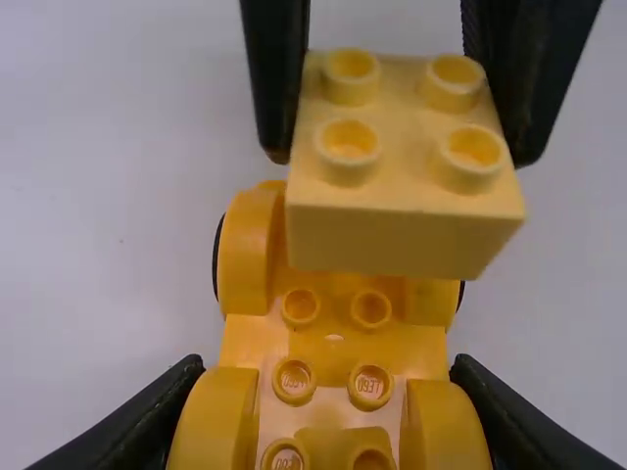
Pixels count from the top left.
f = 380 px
Query: Lateral shift needed to align the end effector with the yellow block at [404, 188], in metres? Round it.
Result: 0.01 m to the right
Query: wrist cam says up or down from the gripper axis for the yellow block at [404, 188]?
Result: Up
